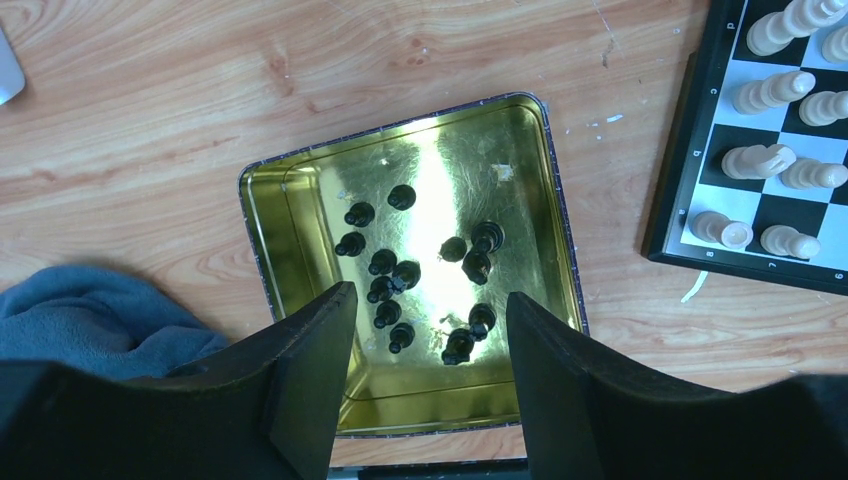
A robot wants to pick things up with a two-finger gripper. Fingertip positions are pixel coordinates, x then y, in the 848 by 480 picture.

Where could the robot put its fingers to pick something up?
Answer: [[379, 205], [424, 190]]

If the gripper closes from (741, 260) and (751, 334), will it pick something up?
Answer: No

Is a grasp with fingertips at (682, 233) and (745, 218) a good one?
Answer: Yes

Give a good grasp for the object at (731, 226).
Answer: [[699, 260], [727, 193]]

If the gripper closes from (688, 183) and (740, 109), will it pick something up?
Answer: No

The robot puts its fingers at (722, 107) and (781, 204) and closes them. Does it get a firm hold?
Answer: No

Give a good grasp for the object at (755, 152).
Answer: [[719, 136], [767, 184]]

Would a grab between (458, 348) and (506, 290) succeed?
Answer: No

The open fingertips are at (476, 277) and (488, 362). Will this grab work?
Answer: No

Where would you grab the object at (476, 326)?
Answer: [[449, 296], [513, 344]]

